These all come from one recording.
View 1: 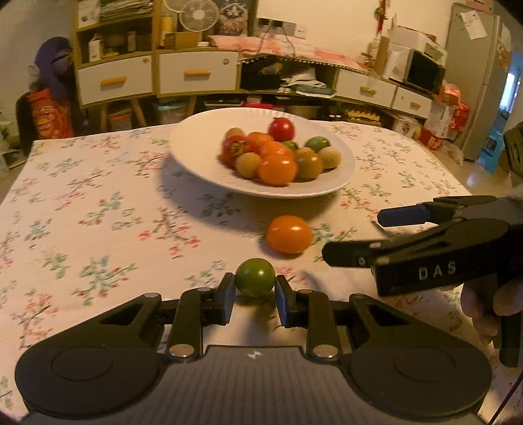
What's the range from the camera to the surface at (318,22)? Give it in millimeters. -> 1056 mm
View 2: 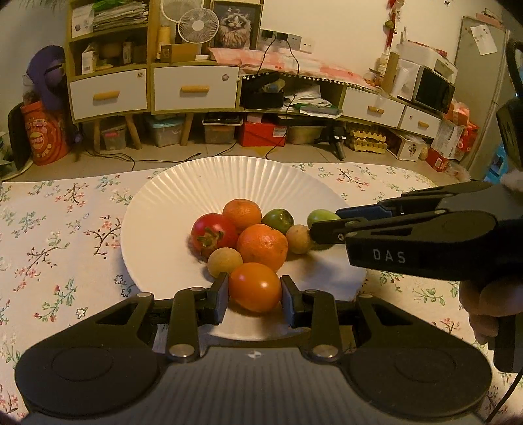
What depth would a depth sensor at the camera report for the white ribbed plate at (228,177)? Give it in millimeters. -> 266 mm
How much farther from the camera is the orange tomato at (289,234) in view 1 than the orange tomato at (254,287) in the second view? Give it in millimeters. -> 54 mm
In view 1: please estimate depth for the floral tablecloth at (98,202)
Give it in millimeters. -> 218 mm
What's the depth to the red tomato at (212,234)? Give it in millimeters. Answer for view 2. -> 186 mm
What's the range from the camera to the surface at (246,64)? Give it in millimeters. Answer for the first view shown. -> 960 mm
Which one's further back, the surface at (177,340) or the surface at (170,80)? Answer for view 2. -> The surface at (170,80)
